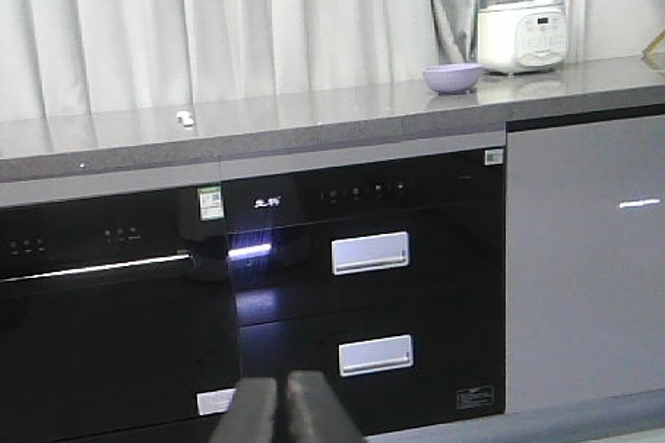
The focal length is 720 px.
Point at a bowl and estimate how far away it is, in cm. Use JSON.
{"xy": [456, 78], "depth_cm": 160.4}
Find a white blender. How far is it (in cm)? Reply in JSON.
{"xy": [521, 15], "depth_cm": 183.1}
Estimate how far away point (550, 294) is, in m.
1.60
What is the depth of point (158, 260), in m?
1.42
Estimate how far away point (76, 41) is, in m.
1.90
